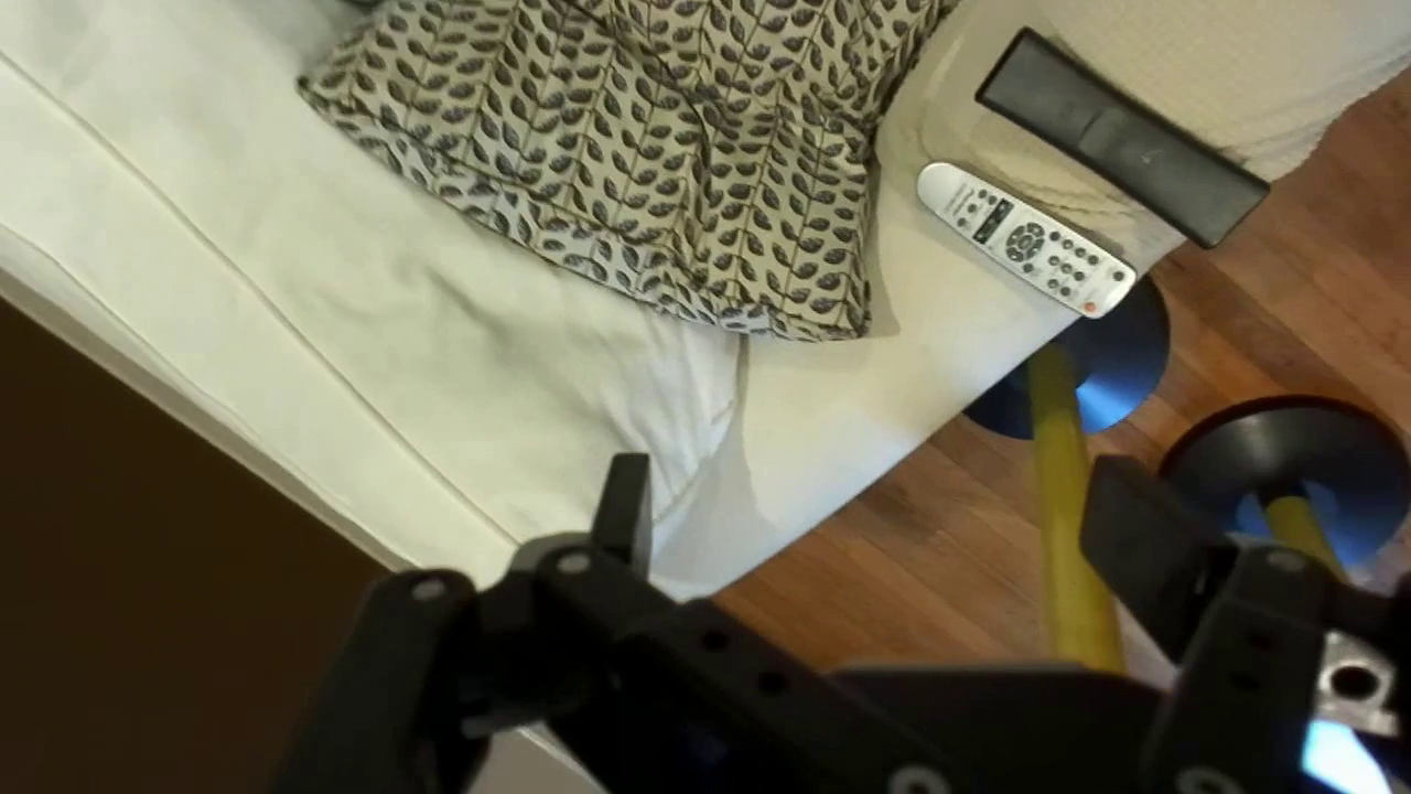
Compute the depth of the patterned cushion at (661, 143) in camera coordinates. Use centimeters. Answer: It's roughly 64.1 cm from the lens.
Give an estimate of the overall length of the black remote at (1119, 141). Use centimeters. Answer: I make the black remote at (1119, 141) about 18.7 cm.
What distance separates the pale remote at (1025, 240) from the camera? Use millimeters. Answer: About 570 mm from the camera.
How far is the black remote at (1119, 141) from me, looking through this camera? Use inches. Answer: About 20.7 in.
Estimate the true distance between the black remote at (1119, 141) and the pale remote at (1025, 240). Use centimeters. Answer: About 8.4 cm.
